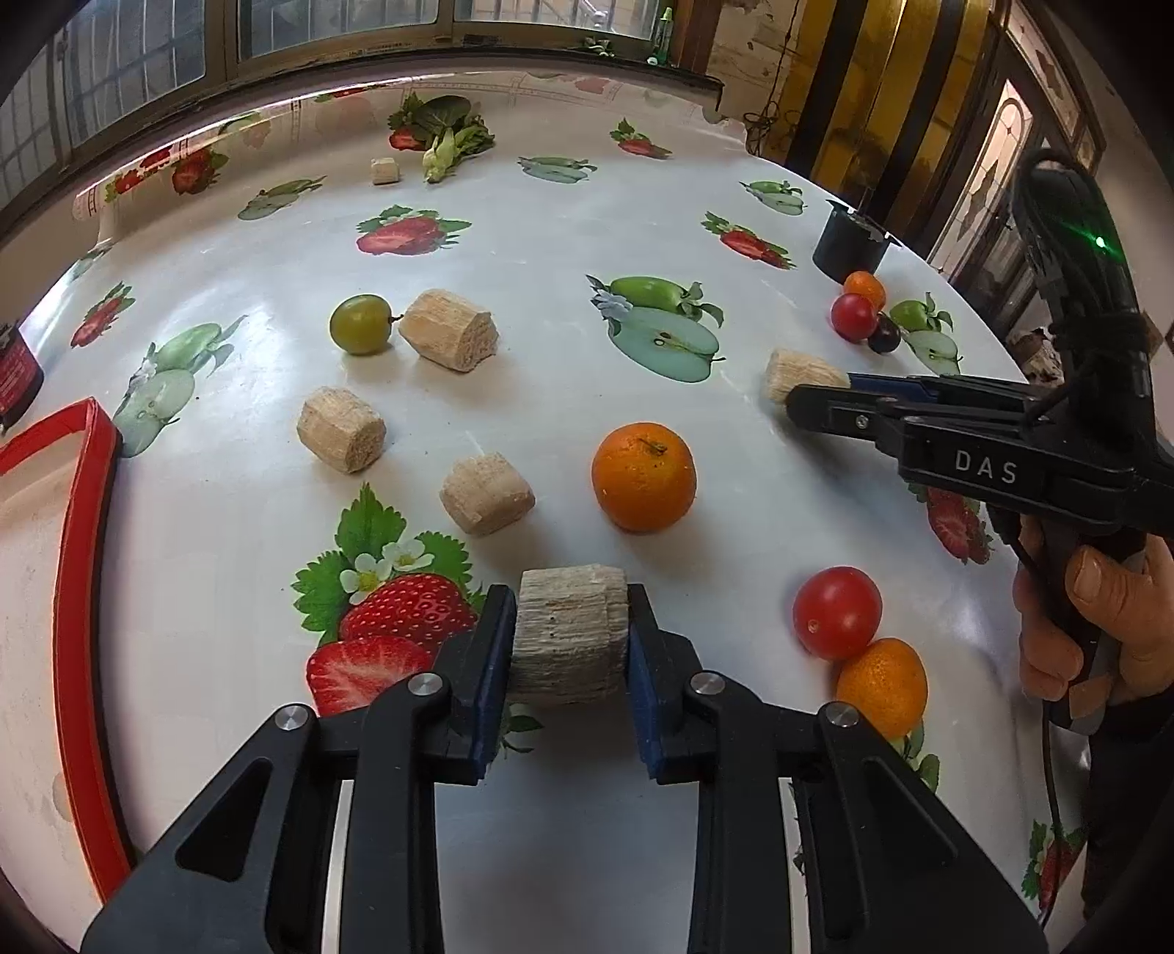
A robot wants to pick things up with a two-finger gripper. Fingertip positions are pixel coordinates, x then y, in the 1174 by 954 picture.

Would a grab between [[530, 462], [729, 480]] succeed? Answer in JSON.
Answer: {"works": true}

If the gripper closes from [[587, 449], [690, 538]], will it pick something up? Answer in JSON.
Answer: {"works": true}

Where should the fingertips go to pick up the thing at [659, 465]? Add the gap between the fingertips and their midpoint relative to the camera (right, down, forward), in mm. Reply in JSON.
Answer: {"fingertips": [[564, 455], [712, 528]], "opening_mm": 57, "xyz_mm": [25, 3, 150]}

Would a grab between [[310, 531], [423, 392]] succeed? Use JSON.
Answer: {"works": true}

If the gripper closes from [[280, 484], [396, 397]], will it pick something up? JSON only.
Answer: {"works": true}

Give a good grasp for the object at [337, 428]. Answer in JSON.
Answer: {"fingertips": [[305, 479], [387, 415]]}

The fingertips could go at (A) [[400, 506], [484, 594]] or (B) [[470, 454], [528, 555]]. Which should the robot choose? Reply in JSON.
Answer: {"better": "B", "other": "slips"}

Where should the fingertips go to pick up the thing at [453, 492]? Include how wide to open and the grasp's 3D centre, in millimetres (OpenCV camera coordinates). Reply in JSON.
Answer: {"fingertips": [[409, 511], [564, 505]], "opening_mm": 50, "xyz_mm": [-24, 9, 141]}

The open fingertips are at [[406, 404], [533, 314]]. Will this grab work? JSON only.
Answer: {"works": true}

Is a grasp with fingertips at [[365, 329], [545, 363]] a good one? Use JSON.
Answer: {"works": false, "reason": "blocked"}

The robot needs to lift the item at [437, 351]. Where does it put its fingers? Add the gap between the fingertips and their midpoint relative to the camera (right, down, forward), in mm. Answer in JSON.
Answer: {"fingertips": [[398, 370], [503, 324]], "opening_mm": 52, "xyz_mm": [-46, -57, 180]}

